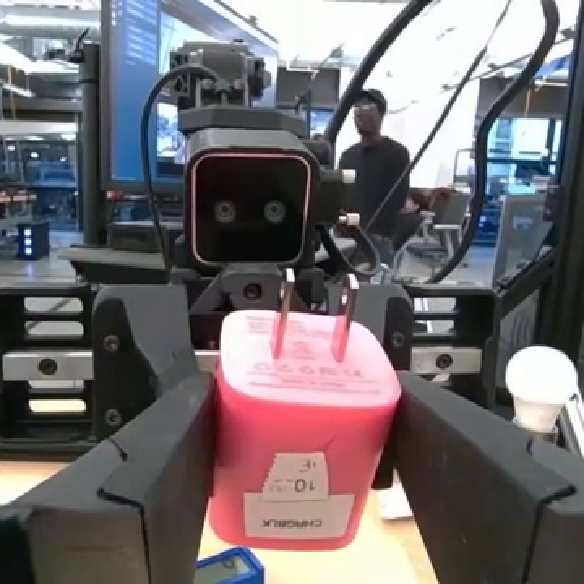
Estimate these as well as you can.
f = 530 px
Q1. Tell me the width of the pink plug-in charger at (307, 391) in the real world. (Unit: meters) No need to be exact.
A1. roughly 0.03 meters

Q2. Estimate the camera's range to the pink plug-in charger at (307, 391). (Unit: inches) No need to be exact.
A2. roughly 4 inches

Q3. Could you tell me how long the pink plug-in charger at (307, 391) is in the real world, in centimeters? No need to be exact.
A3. roughly 5 centimeters

